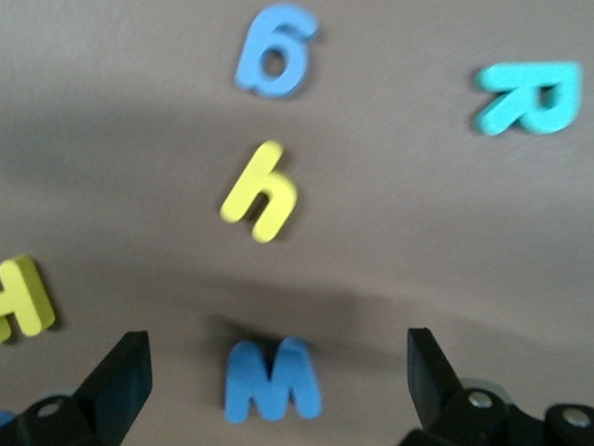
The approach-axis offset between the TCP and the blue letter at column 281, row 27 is 1 centimeter.
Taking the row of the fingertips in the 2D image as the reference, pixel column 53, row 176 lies above it.
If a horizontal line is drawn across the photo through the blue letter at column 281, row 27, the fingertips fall below it.
